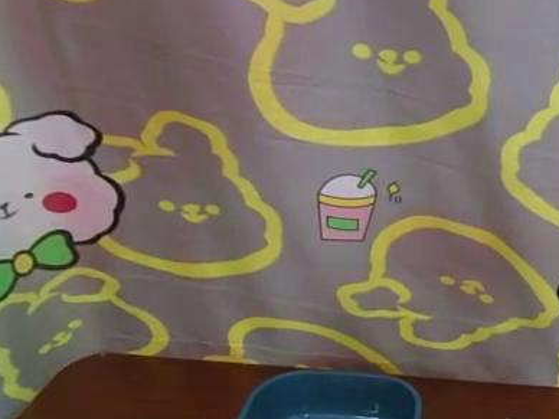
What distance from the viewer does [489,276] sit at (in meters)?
0.667

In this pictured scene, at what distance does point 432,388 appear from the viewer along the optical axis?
76.0 cm

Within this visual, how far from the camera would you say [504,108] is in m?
0.560

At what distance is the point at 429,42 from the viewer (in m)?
0.566

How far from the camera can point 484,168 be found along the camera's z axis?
60.5 cm

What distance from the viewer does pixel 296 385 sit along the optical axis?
0.701 m

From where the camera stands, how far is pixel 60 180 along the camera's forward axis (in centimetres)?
75.3
